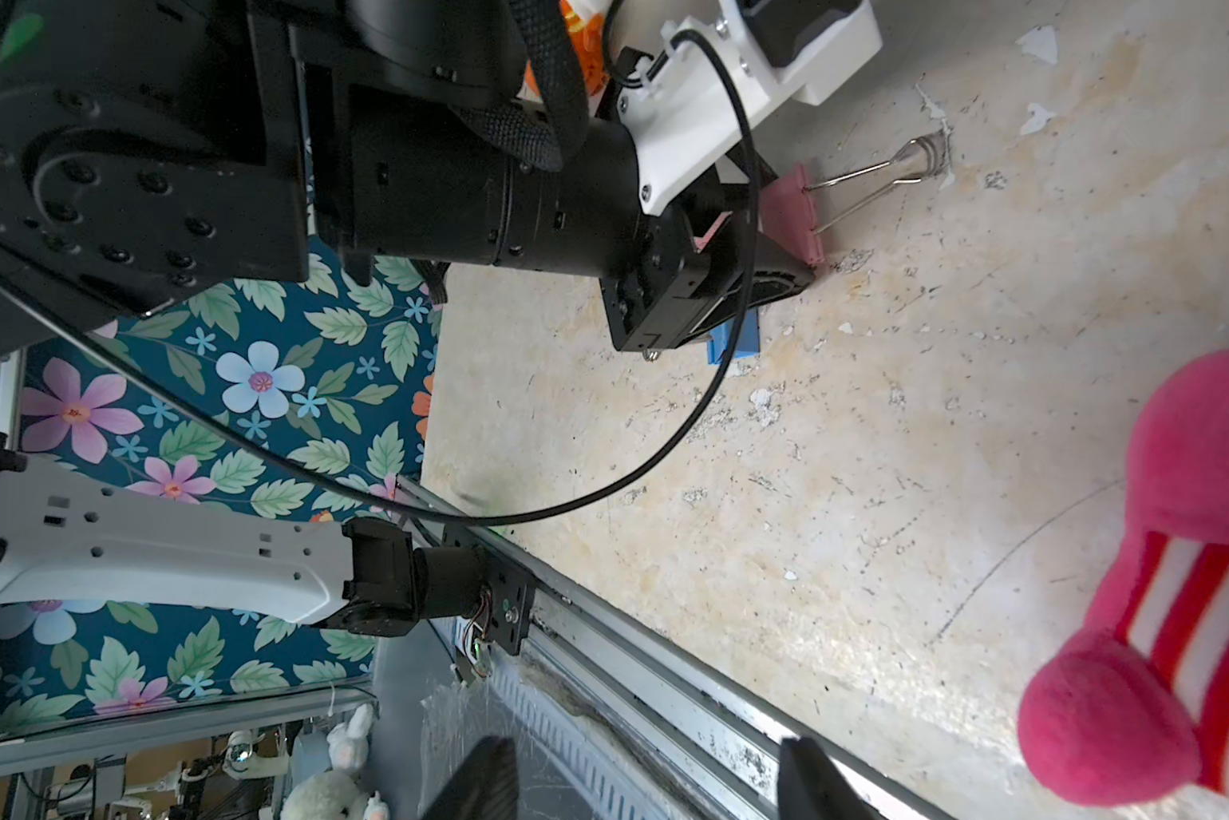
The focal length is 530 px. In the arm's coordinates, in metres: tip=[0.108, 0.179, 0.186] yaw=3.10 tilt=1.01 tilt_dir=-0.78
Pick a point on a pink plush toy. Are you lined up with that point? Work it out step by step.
Pink plush toy: pixel (1211, 680)
Spot straight below the gripper: (993, 647)
Error right in the image ≈ 0.063 m
Error up in the image ≈ 0.008 m (as if seen from straight overhead; perspective puts the point's pixel below the landing spot)
Image right, in the arm's axes = (cos(yaw), sin(yaw)) = (cos(3.10), sin(3.10)) = (-0.999, 0.042)
Image up, in the arm's axes = (-sin(yaw), cos(yaw)) = (-0.042, -0.999)
Move = error right · image right + error up · image up = 0.063 · (-0.999, 0.042) + 0.008 · (-0.042, -0.999) = (-0.063, -0.005) m
Target = tip + move = (0.108, 0.179) + (-0.063, -0.005) = (0.045, 0.174) m
Distance to move = √((-0.063)² + (-0.005)²) = 0.063 m
Lined up (within 0.02 m)? 0.063 ≥ 0.02, so no
